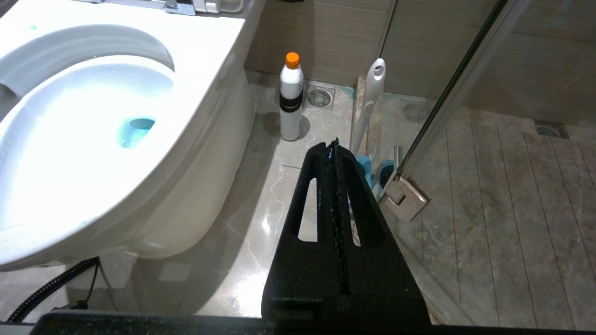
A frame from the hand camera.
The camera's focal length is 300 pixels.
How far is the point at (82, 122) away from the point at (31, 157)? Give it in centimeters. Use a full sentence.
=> The point at (82, 122) and the point at (31, 157) are 10.4 cm apart.
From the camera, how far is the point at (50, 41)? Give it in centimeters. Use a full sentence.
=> The depth of the point at (50, 41) is 50.1 cm.
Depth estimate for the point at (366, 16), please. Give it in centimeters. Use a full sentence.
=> From the lens, the point at (366, 16) is about 81.2 cm away.
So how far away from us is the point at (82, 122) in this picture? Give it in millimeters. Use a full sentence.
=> The range from the camera to the point at (82, 122) is 567 mm.
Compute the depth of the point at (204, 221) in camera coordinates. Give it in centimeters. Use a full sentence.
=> The estimated depth of the point at (204, 221) from the camera is 71.1 cm.
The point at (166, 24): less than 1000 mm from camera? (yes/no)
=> Yes.
